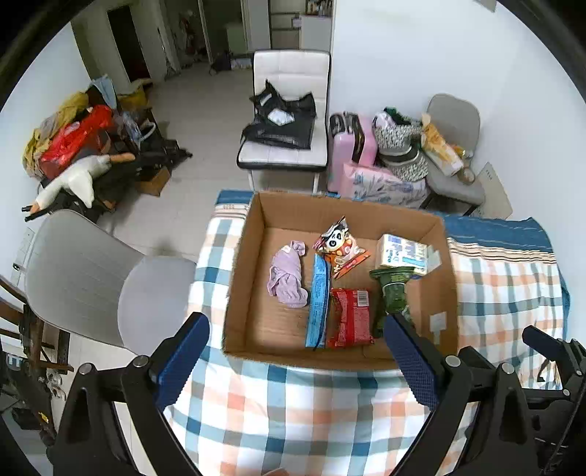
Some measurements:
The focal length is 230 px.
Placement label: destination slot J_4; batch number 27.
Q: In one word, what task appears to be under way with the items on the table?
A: Packing
Q: Of the two, the loaded grey chair at pixel (455, 122) and the long blue packet at pixel (318, 300), which is closest to the camera?
A: long blue packet
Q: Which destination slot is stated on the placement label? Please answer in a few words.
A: Slot J_4
Q: depth from camera for pixel (289, 72)
Measure in centimeters. A rough figure will do.
A: 88
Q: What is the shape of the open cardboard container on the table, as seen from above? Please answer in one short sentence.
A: The container is rectangular.
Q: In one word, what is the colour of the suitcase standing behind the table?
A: Pink
Q: What's the depth to the white tissue pack at pixel (403, 253)? Measure in centimeters. A rough figure will do.
A: 37
Q: Looking at this photo, what's the depth of the spot at pixel (339, 245)? Measure in centimeters. A rough figure will do.
A: 37
